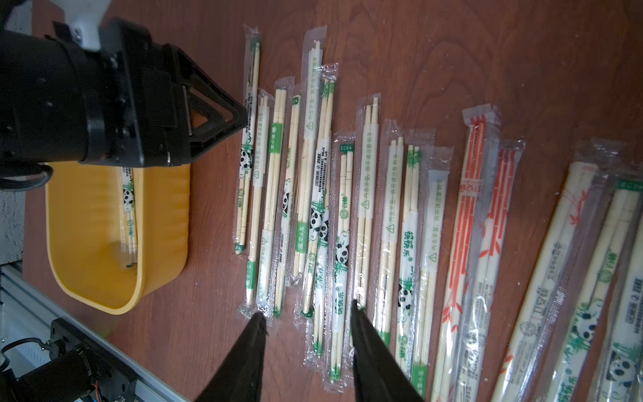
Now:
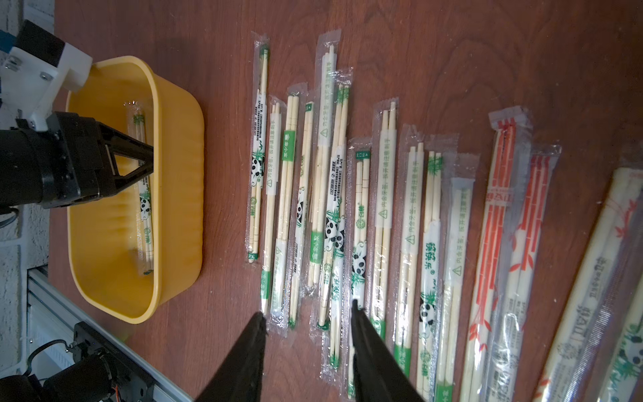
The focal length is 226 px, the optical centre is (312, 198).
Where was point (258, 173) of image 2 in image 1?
[246, 165]
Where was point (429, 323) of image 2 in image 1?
[406, 307]
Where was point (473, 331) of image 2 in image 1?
[446, 314]
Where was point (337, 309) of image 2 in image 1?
[320, 297]
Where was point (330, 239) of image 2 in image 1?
[314, 229]
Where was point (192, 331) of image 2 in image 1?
[176, 324]
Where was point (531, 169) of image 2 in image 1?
[499, 162]
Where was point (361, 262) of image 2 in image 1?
[344, 251]
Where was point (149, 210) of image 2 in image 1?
[132, 202]
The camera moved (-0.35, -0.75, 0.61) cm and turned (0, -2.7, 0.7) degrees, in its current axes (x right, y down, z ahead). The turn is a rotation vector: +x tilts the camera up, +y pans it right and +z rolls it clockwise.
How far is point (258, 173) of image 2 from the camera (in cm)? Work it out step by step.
In image 1: (246, 165)
Lens distortion: small
Corrected for the turn = (246, 165) rotated by (0, 2.7, -0.7) degrees = (257, 166)
Parallax in y = 166 - 173 = -7 px, too small to triangulate
Estimated depth: about 22.7 cm
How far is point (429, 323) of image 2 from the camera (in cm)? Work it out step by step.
In image 1: (406, 307)
Lens distortion: small, but non-square pixels can throw off triangulation
Estimated depth: about 17.1 cm
